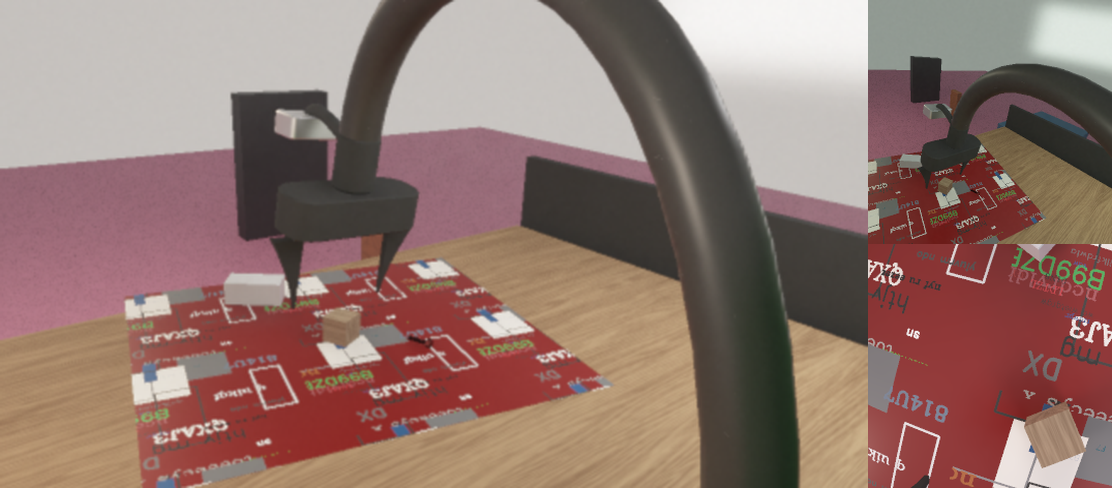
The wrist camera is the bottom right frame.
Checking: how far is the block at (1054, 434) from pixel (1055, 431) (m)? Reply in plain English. A straight line from the block at (1054, 434) to pixel (1055, 431) would be 0.002 m long.
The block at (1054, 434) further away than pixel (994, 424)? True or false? false
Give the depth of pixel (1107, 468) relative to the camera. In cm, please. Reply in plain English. Pixel (1107, 468) sits 20.6 cm from the camera.
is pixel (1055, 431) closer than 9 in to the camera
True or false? true
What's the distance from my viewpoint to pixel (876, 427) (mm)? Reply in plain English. The estimated depth of pixel (876, 427) from the camera is 237 mm.
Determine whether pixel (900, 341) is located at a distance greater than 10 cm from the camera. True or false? true
